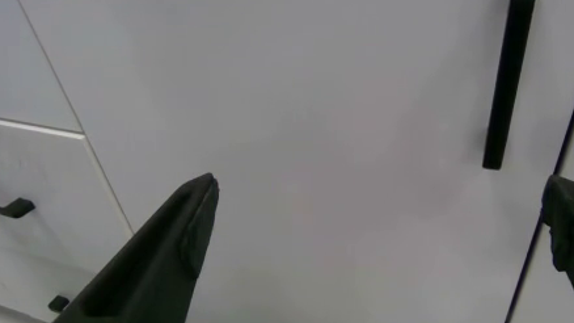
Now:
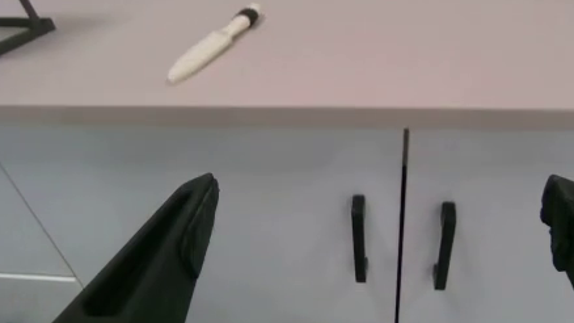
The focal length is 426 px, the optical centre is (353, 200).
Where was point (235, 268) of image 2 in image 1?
[289, 128]
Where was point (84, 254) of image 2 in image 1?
[91, 87]
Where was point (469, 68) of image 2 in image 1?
out of view
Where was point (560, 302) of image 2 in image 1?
out of view
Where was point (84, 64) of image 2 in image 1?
out of view
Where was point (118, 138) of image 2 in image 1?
out of view
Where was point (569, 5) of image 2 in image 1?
out of view
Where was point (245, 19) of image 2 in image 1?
out of view
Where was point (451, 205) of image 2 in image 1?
out of view
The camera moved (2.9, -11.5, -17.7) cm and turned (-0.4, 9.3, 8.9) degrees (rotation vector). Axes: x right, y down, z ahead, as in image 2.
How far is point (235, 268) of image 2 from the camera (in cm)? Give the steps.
Same point in image 1: (289, 128)
Lens distortion: small
Without the rotation = (289, 128) rotated by (0.4, -9.3, -8.9) degrees = (205, 139)
Parallax in y = 139 - 268 = -129 px
Pixels from centre = 139 - 200 = -61 px
Depth = (focal length × move down - pixels from centre × move ahead) / parallax = (426 × (-11.5) - (-61) × (-17.7)) / (-129) = (-4899 - 1079.7) / (-129) = -5978.7 / (-129) = 46.3 cm
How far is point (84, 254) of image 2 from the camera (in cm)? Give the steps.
Same point in image 1: (91, 87)
Lens distortion: small
Without the rotation = (91, 87) rotated by (0.4, -9.3, -8.9) degrees = (-34, 122)
Parallax in y = 122 - 254 = -132 px
Pixels from centre = 122 - 200 = -78 px
Depth = (focal length × move down - pixels from centre × move ahead) / parallax = (426 × (-11.5) - (-78) × (-17.7)) / (-132) = (-4899 - 1380.6) / (-132) = -6279.6 / (-132) = 47.6 cm
